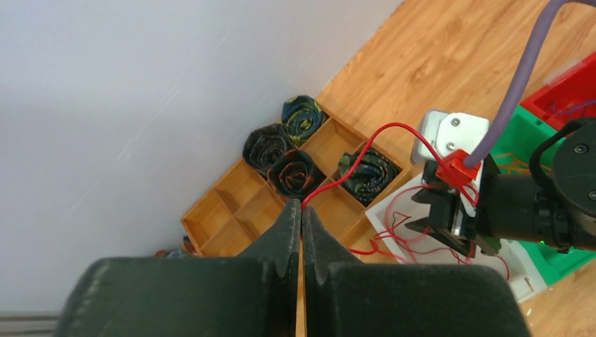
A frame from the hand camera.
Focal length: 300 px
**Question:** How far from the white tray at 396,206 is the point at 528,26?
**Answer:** about 389 mm

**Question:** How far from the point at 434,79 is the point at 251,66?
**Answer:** about 323 mm

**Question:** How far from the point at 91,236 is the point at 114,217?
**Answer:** about 45 mm

